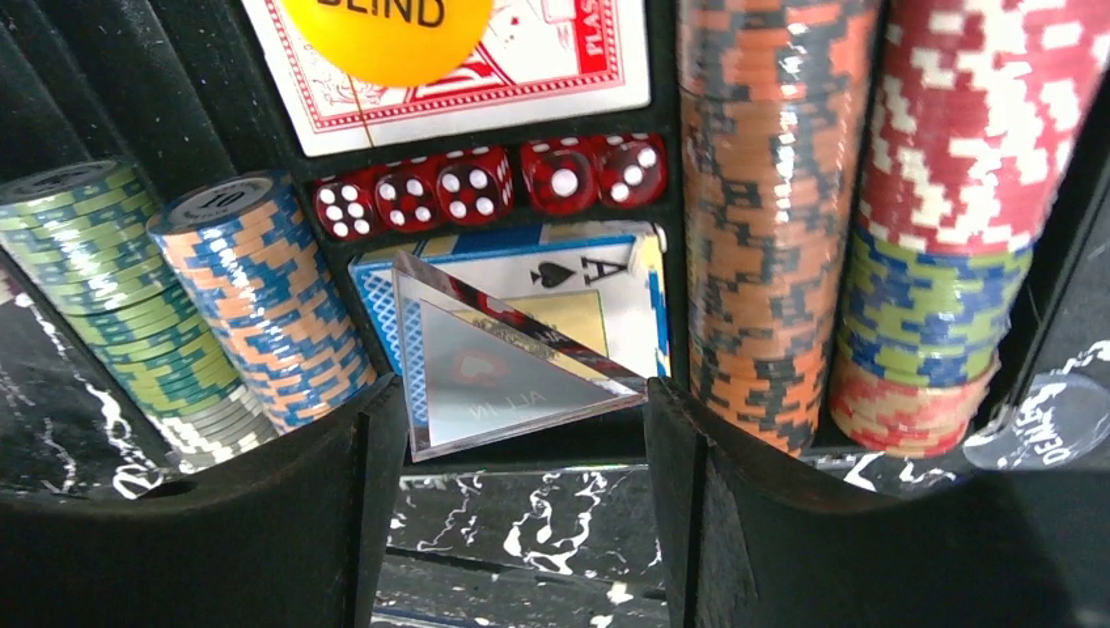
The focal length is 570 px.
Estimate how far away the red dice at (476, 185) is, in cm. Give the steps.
Actual span: about 2.0 cm
Endpoints: (436, 185), (512, 185)
Span in pixels = 512 - 436 = 76 px
Depth = focal length * actual span / span in pixels = 570 * 2.0 / 76 = 15.0 cm
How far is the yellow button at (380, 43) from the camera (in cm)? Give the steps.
Actual span: about 3.9 cm
Endpoints: (310, 43), (477, 43)
Span in pixels = 477 - 310 = 167 px
Depth = focal length * actual span / span in pixels = 570 * 3.9 / 167 = 13.3 cm
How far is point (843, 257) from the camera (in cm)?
15.3
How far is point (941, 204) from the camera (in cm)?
12.3
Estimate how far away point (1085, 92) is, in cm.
10.9
